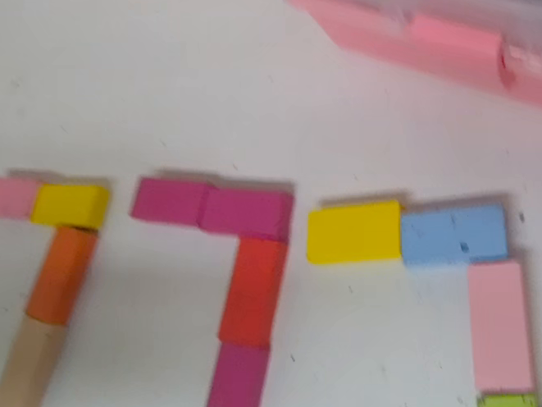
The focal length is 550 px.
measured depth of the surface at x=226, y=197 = 38.6 cm
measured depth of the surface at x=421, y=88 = 34.7 cm
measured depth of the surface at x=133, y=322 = 41.1 cm
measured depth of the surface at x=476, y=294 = 29.1 cm
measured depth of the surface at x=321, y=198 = 36.4 cm
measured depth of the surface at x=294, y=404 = 33.9 cm
